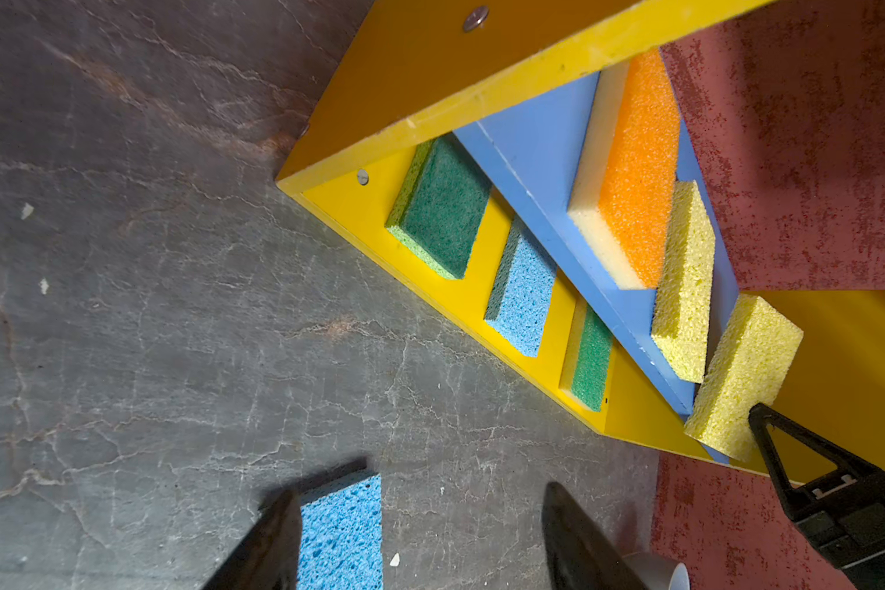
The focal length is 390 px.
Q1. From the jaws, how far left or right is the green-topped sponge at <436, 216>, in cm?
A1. 1.3 cm to the right

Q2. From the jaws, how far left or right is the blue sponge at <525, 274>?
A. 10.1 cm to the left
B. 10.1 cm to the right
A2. B

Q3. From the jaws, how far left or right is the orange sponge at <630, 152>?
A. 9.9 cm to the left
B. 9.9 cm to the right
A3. B

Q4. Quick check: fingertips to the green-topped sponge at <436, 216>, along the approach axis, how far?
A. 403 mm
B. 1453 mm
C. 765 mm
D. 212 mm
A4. D

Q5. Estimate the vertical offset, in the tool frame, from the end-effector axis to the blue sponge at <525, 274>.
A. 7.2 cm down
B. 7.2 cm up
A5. A

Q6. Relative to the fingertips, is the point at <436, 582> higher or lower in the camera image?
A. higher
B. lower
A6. B

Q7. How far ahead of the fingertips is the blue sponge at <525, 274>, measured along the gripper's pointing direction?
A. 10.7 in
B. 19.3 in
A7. A

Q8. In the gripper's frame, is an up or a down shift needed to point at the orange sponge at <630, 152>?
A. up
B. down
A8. A

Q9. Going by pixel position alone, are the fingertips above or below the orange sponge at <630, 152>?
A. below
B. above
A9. A

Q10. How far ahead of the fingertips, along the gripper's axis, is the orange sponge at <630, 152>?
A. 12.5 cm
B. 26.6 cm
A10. A

